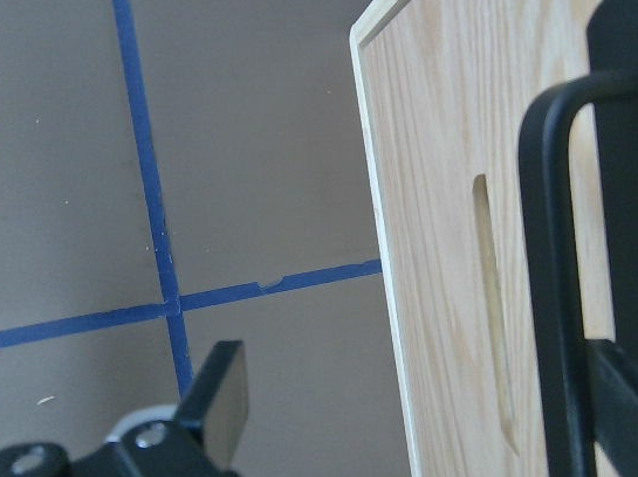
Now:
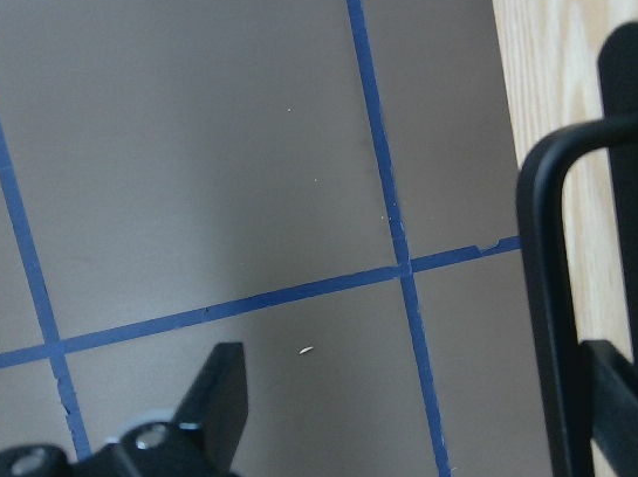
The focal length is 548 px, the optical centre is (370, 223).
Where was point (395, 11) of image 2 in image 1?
[170, 24]
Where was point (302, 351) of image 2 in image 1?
[42, 401]
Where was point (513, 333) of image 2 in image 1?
[296, 379]
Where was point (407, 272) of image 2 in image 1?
[176, 311]
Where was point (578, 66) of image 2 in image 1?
moved
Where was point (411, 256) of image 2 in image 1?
[180, 293]
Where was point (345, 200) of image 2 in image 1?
[103, 227]
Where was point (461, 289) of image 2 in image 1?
[238, 330]
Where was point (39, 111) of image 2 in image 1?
out of view
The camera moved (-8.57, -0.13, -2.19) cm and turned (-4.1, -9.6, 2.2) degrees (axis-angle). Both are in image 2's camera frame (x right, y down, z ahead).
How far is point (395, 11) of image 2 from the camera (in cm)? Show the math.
Match in image 1: (170, 24)
Lens distortion: small
Without the rotation = (170, 24) rotated by (4.1, 9.6, -2.2) degrees = (257, -5)
Disparity in x = 257 - 395 = -138 px
Pixels from centre = 257 - 370 = -113 px
Depth = (focal length * move right - pixels from centre * move ahead) / disparity = (548 * (-8.57) - (-113) * (-2.19)) / (-138) = (-4696.36 - 247.47) / (-138) = -4943.83 / (-138) = 35.8 cm
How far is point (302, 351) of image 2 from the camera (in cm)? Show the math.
Match in image 1: (42, 401)
Lens distortion: small
Without the rotation = (42, 401) rotated by (4.1, 9.6, -2.2) degrees = (167, 356)
Disparity in x = 167 - 302 = -135 px
Pixels from centre = 167 - 370 = -203 px
Depth = (focal length * move right - pixels from centre * move ahead) / disparity = (548 * (-8.57) - (-203) * (-2.19)) / (-135) = (-4696.36 - 444.57) / (-135) = -5140.93 / (-135) = 38.1 cm
